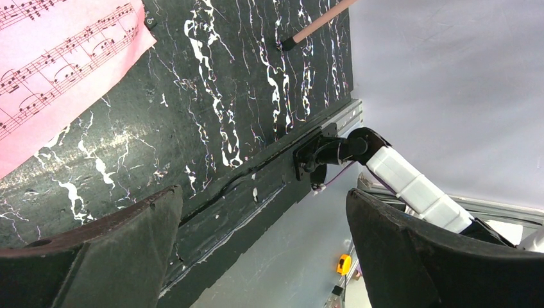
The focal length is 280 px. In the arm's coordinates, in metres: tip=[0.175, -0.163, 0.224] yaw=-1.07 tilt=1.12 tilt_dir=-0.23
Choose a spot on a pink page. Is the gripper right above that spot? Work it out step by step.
Pink page: pixel (74, 42)
Spot straight below the gripper: (92, 155)
Error right in the picture ≈ -0.017 m
Error up in the picture ≈ 0.100 m
Picture right, in the arm's axes = (cos(yaw), sin(yaw)) = (cos(-1.07), sin(-1.07)) = (0.480, -0.877)
Picture up, in the arm's axes = (-sin(yaw), cos(yaw)) = (0.877, 0.480)
Move = error right * picture right + error up * picture up = -0.017 * (0.480, -0.877) + 0.100 * (0.877, 0.480) = (0.080, 0.063) m
Goal = tip + move = (0.175, -0.163) + (0.080, 0.063) = (0.255, -0.100) m
Length of the move = sqrt(0.080^2 + 0.063^2) = 0.102 m
Lined up (within 0.02 m)? 0.102 >= 0.02, so no
